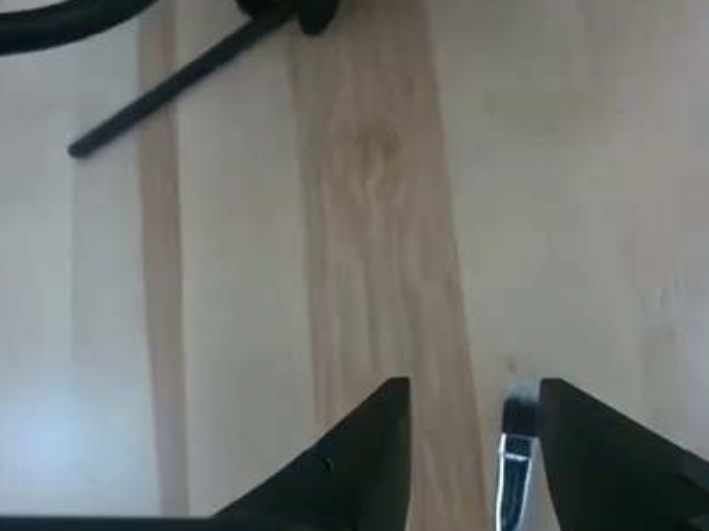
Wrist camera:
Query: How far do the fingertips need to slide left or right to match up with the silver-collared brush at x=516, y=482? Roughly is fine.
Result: 13 mm to the right
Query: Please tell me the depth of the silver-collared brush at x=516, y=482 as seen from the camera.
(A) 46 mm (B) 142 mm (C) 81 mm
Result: (B) 142 mm
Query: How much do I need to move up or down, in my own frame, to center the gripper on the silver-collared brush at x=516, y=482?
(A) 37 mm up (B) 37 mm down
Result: (B) 37 mm down
